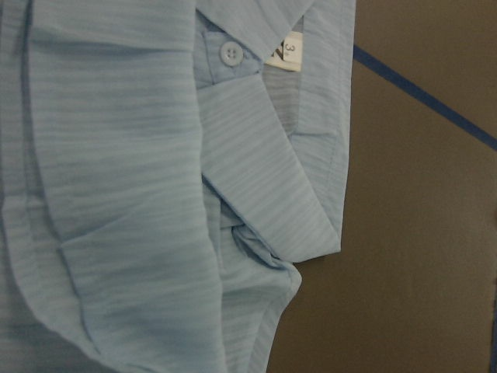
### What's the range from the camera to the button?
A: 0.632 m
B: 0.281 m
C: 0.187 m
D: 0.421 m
C

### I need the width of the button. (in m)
0.012 m

